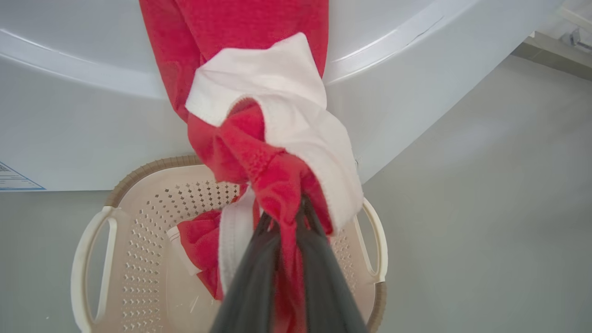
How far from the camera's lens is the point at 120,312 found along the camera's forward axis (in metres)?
0.219

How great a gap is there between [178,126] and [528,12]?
32.2 cm

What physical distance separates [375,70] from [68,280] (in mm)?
452

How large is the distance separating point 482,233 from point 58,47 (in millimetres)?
753

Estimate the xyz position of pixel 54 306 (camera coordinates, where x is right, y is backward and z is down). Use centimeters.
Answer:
(-30.9, -26.4, 18.5)

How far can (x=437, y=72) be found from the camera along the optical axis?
209 mm

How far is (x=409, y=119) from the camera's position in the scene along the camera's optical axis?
27.0 cm

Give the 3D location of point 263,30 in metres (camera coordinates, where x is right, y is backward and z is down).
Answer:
(-0.022, -0.150, -0.090)

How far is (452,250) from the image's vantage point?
46.3 cm

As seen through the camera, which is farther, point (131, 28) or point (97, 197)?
point (97, 197)

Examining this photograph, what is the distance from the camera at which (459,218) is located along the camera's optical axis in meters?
0.515

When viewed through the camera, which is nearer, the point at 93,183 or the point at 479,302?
the point at 93,183

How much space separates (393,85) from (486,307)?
0.495 metres

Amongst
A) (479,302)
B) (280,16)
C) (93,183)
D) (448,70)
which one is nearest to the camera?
(280,16)

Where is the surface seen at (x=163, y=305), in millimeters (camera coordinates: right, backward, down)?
(-175, -289, 189)

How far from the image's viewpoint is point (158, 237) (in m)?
0.309

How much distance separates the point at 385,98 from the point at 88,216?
43.8 centimetres

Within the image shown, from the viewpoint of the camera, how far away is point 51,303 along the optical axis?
265mm

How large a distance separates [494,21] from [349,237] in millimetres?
252

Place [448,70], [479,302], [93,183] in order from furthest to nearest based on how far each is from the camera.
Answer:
[479,302]
[93,183]
[448,70]

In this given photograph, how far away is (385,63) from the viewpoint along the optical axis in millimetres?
193

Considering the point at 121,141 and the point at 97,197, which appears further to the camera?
the point at 97,197

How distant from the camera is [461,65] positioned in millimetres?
205
